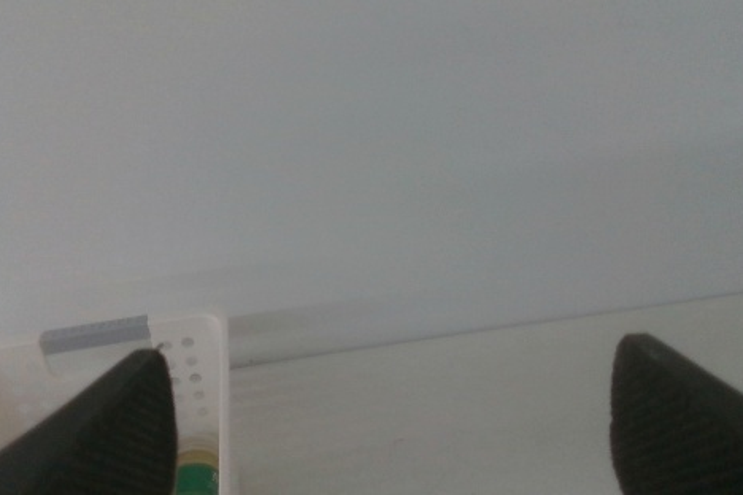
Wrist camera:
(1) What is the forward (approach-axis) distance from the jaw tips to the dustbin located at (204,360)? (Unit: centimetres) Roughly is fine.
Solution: 35 cm
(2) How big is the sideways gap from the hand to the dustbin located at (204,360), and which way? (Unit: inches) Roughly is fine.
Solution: 5 in to the left
